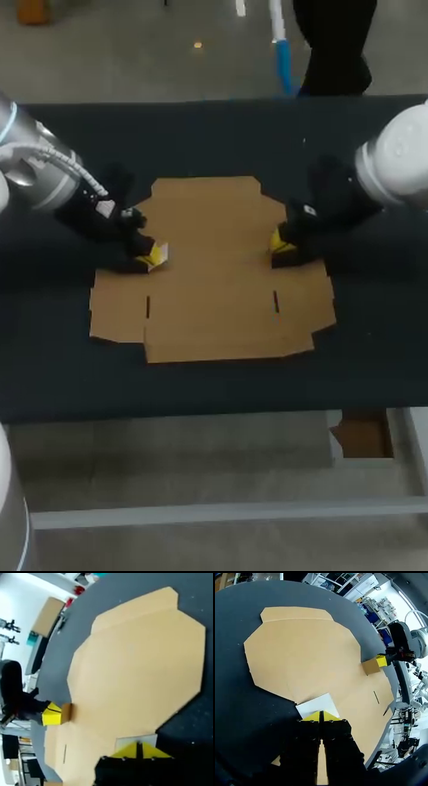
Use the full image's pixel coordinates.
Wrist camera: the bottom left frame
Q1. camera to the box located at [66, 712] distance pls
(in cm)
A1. The box located at [66, 712] has a depth from the camera of 25.9 centimeters.

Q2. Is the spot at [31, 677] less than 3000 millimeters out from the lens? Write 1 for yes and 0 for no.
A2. 1

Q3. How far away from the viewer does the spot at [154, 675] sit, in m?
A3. The spot at [154, 675] is at a depth of 0.138 meters.

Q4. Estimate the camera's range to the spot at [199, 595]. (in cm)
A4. The spot at [199, 595] sits 11.8 centimeters from the camera.

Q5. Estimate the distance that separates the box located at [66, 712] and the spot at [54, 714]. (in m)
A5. Going straight from the box located at [66, 712] to the spot at [54, 714] covers 0.030 meters.

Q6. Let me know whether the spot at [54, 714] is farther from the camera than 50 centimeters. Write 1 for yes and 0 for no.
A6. 0

